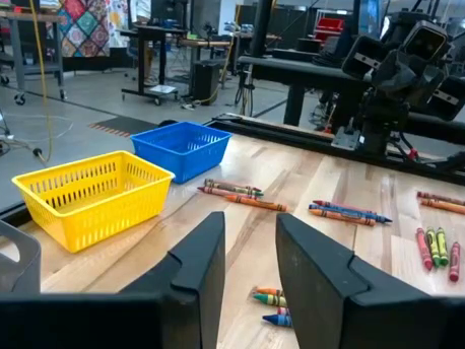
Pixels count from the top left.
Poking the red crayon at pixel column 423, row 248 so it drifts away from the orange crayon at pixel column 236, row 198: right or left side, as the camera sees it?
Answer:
left
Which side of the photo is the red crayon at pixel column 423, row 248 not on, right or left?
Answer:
left
